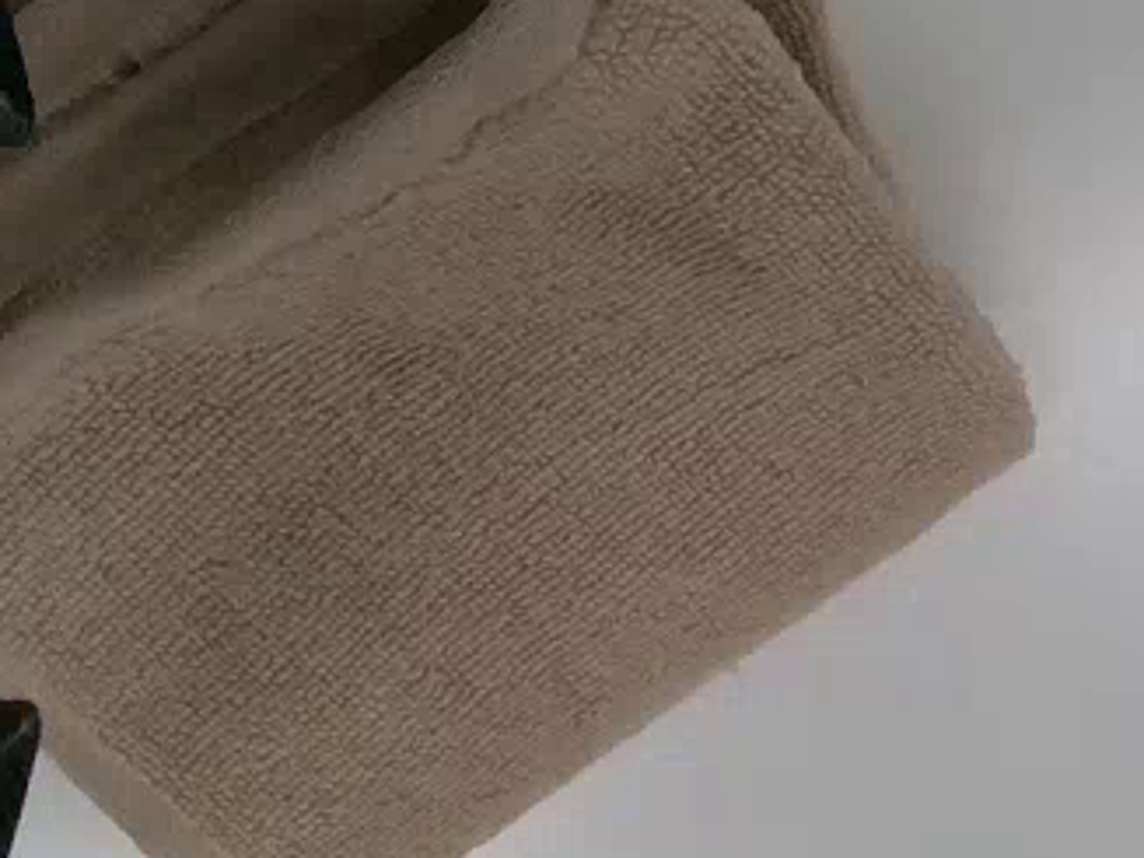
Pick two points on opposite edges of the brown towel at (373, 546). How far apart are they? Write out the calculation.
Real size: about 18.2 cm
Edges: (130, 825), (793, 66)
Size in the image = sqrt((793 - 130)^2 + (825 - 66)^2) = 1008 px
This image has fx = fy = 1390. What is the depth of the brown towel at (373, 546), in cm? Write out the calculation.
Depth = focal length * real size / size in the image = 1390 * 18.2 / 1008 = 25.1 cm
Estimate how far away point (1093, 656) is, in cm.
34.3
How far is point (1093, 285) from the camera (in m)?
0.301
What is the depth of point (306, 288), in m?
0.226
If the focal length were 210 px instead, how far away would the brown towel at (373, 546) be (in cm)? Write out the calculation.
Depth = focal length * real size / size in the image = 210 * 18.2 / 1008 = 3.8 cm
